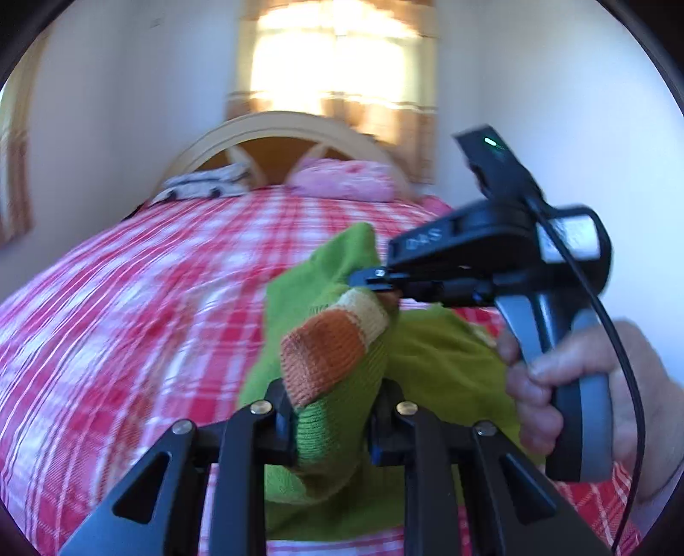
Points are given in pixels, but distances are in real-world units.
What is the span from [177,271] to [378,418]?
0.502m

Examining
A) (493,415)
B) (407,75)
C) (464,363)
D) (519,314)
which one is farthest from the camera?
(407,75)

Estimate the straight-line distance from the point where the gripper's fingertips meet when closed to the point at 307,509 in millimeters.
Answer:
119

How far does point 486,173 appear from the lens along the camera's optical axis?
0.339ft

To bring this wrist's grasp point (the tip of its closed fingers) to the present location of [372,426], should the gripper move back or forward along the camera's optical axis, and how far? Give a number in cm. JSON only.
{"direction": "back", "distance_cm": 5.4}

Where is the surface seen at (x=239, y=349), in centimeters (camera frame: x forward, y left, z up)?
(28.4, 11.0, -6.7)

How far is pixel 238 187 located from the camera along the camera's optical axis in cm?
134.3

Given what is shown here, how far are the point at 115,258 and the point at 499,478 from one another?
0.781 m

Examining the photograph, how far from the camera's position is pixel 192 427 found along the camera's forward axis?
0.209ft

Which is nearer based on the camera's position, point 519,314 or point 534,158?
point 519,314

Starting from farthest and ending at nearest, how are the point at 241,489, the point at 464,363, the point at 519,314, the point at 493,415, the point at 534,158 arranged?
the point at 534,158 → the point at 464,363 → the point at 493,415 → the point at 519,314 → the point at 241,489

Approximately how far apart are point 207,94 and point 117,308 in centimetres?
180.0

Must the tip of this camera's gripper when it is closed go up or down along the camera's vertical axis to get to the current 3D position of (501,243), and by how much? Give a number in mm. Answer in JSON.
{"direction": "up", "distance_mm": 53}

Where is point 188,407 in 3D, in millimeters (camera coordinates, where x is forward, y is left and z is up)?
(204, 139, -111)

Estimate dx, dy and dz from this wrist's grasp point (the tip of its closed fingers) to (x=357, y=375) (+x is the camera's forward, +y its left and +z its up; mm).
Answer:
(-49, -8, 8)

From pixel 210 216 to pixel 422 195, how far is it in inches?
58.67

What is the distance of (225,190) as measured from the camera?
130.7 centimetres

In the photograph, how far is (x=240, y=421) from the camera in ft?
0.222

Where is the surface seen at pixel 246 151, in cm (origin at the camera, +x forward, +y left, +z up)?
(148.9, 58.7, 93.7)

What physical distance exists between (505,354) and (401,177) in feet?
5.860

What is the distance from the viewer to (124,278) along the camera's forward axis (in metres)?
0.410

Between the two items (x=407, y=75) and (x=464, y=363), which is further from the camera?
(x=407, y=75)

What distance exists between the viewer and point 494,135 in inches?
4.16

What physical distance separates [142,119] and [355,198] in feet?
5.895

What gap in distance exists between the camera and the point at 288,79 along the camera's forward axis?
1.306 m

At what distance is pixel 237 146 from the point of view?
1.466 m

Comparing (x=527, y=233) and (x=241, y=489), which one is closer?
(x=241, y=489)
